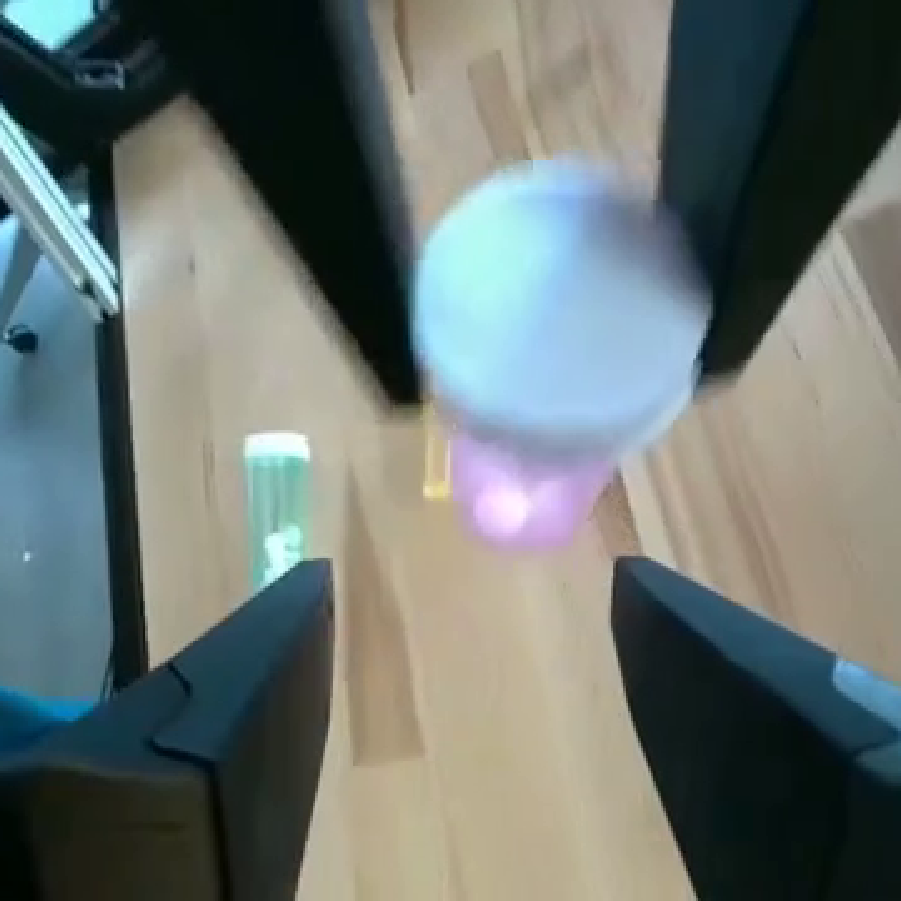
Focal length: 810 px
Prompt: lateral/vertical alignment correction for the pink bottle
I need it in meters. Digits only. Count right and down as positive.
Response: (0.003, -0.043)

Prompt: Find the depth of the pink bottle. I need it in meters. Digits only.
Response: 0.072

